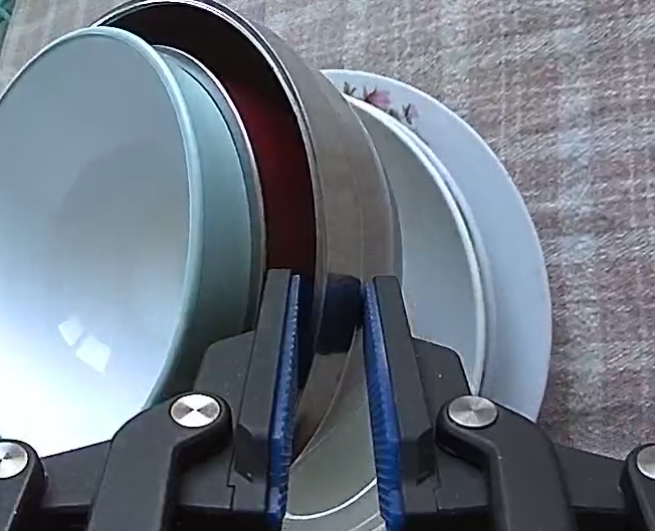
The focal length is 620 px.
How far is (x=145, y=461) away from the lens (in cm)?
7.4

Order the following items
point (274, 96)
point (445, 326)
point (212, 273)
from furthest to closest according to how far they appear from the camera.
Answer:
1. point (445, 326)
2. point (274, 96)
3. point (212, 273)

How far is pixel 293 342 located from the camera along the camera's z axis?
10.4 centimetres

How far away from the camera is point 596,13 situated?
0.203 m

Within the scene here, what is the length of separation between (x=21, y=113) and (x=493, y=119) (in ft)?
0.544

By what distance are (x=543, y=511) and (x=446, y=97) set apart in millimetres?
198

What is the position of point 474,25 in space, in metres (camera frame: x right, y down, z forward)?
(0.059, -0.093, 0.227)

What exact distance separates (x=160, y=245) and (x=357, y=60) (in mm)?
144

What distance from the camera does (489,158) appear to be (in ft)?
0.655

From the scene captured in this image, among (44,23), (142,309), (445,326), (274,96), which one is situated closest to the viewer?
(274,96)

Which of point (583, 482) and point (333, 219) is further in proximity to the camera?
point (333, 219)

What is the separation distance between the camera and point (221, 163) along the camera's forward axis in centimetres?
12.4

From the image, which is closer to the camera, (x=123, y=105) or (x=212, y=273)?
(x=212, y=273)

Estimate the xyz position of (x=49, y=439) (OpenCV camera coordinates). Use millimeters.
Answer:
(-71, 49, 147)

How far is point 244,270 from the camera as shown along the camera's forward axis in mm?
124

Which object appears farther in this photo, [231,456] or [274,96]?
[274,96]

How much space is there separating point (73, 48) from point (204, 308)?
81mm

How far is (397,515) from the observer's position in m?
0.074

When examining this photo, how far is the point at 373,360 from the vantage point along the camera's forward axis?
102mm

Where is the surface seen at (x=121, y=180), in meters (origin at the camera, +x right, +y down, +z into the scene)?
(-0.057, -0.022, 0.163)

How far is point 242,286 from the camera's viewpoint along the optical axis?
12.4 cm

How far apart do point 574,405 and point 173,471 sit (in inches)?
6.62
